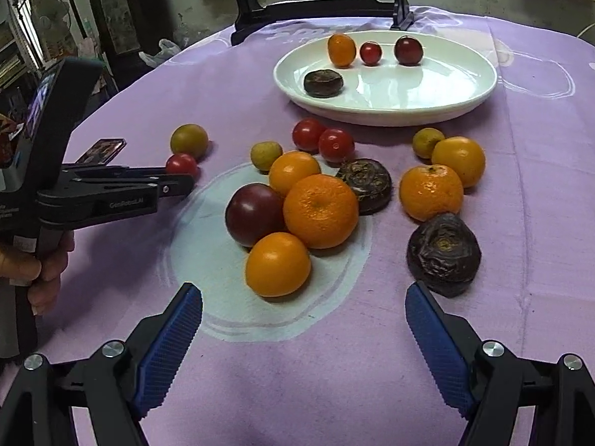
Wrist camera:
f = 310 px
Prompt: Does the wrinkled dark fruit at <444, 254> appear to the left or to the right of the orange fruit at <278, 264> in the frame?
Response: right

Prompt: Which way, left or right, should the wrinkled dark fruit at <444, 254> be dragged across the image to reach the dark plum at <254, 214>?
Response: left

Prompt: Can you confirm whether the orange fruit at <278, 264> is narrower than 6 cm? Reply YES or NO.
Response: YES

